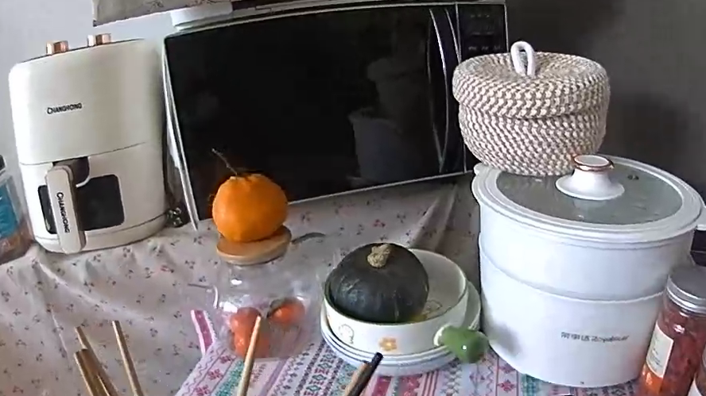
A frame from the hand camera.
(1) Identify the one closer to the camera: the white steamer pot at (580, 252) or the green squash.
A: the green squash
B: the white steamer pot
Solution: B
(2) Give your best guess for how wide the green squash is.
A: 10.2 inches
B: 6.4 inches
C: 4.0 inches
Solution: C
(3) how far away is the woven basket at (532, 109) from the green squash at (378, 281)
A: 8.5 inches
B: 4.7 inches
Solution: A
